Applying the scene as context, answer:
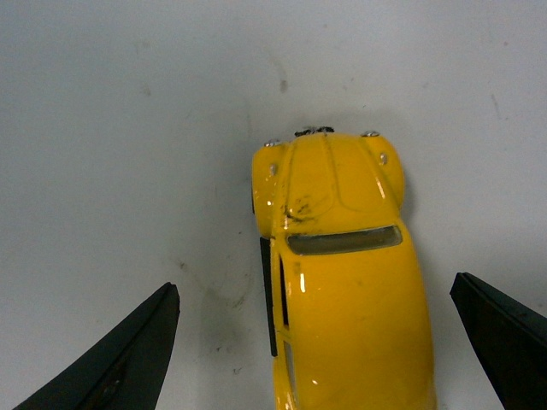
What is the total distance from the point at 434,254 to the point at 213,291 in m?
0.082

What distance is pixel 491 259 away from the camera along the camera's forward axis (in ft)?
0.412

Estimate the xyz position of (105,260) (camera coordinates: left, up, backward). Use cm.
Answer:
(5.9, -1.8, -11.9)

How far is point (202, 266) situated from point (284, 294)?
0.040 metres

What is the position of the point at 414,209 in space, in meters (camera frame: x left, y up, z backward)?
(-0.053, 0.000, -0.129)

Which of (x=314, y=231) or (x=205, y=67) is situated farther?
(x=205, y=67)

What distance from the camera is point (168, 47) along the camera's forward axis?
137 mm

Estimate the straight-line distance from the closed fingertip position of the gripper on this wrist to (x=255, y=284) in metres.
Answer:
0.024

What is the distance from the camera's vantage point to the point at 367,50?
140 mm

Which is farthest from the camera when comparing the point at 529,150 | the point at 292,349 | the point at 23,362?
the point at 529,150

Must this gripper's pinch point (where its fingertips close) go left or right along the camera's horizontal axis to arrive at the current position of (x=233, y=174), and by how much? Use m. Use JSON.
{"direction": "left", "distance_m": 0.023}

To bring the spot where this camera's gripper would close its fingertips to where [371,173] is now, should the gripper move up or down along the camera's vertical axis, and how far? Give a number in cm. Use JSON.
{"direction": "up", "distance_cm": 3.3}

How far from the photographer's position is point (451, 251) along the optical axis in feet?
0.413

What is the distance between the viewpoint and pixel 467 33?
0.469 ft

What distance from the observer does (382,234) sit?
3.66 inches

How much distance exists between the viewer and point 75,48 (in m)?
0.136

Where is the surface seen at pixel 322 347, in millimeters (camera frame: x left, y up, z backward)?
(-12, -34, -83)

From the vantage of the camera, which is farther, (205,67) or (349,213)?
(205,67)

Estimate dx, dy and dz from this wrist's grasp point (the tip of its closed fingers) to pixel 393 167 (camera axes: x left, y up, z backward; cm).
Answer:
(-2.8, 3.5, -0.2)

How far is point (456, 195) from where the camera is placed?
0.130 meters

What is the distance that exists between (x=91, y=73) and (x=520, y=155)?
0.569ft

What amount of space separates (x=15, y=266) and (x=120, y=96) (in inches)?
2.87

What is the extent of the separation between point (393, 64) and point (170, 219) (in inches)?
4.28

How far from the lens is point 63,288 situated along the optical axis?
0.385ft

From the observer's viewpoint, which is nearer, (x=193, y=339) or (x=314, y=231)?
(x=314, y=231)

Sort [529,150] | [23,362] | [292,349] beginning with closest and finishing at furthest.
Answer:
[292,349], [23,362], [529,150]
